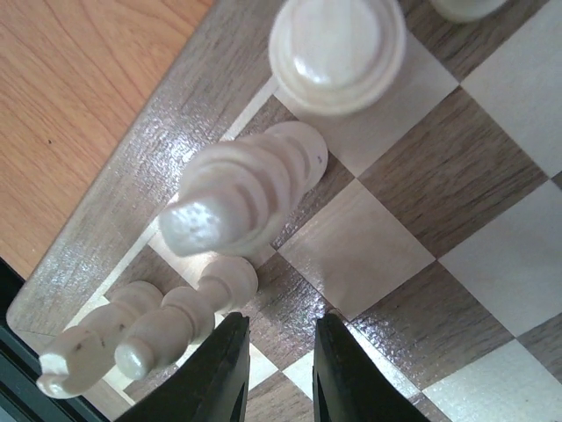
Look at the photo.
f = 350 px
Is the point at (51, 334) nearer to the point the photo was taken from than the point at (454, 109)? (Y/N)
N
How much distance lies between the point at (91, 239) and the point at (454, 109), point to point (centimetres)? Reply in plain English.
Roughly 11 centimetres in a straight line.
Answer this for the image: the point at (91, 239) closer to the camera than the point at (471, 352)? (Y/N)
N
